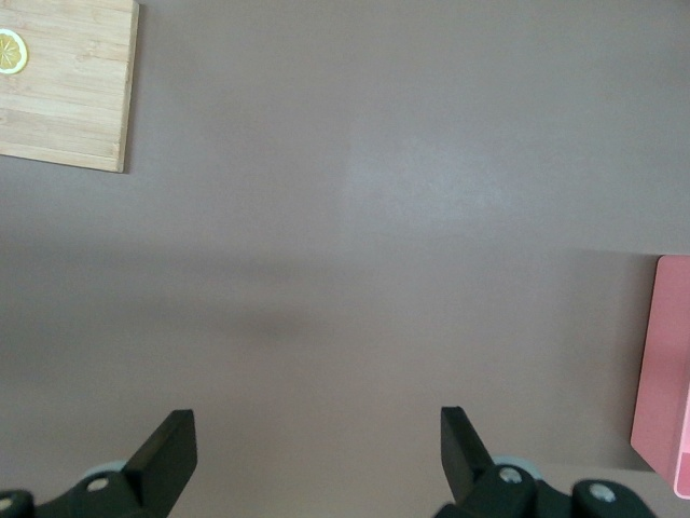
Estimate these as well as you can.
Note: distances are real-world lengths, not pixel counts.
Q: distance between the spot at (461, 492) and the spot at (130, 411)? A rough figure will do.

67 cm

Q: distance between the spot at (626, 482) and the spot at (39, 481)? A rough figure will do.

93 cm

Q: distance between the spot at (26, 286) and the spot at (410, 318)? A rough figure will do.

59 cm

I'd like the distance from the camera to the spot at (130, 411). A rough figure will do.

65 cm

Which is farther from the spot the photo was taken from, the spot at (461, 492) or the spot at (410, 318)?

the spot at (410, 318)

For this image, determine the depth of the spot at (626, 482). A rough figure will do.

65 cm

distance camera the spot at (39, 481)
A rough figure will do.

67 cm

